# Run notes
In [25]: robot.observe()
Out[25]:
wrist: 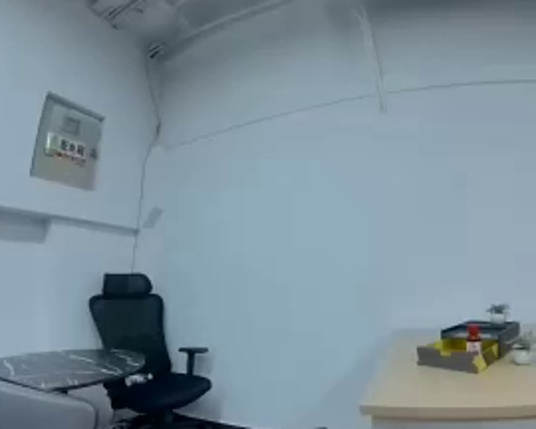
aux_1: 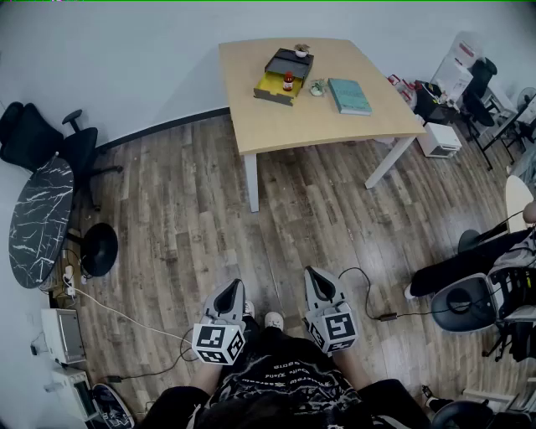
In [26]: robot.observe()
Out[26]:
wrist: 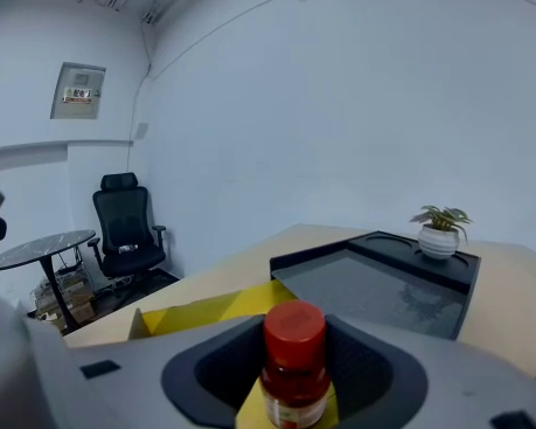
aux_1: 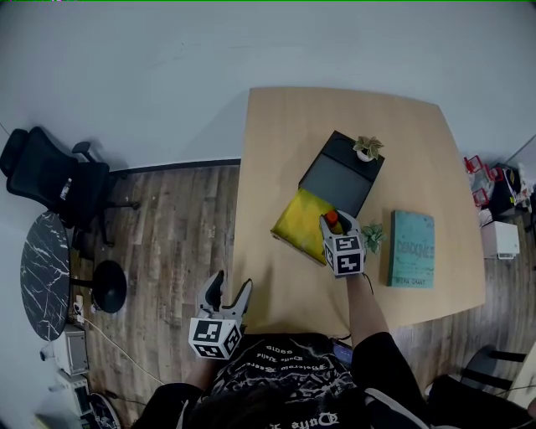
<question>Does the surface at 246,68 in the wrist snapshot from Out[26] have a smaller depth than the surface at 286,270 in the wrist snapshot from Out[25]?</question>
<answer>yes</answer>
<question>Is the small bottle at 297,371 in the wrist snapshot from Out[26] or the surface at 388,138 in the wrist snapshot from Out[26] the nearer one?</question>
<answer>the small bottle at 297,371 in the wrist snapshot from Out[26]</answer>
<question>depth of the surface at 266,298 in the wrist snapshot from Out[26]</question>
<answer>0.23 metres</answer>
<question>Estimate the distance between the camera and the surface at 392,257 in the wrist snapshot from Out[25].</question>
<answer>1.53 metres</answer>
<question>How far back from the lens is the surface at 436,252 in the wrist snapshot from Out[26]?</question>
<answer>0.18 metres</answer>
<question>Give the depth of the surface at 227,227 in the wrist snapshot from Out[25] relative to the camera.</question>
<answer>2.08 metres</answer>
